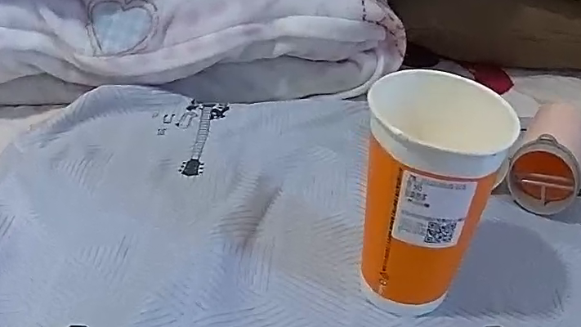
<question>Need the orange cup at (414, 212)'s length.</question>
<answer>The overall length of the orange cup at (414, 212) works out to 14.5cm.</answer>
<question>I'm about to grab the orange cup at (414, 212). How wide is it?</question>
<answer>Edge to edge, the orange cup at (414, 212) spans 6.8cm.</answer>
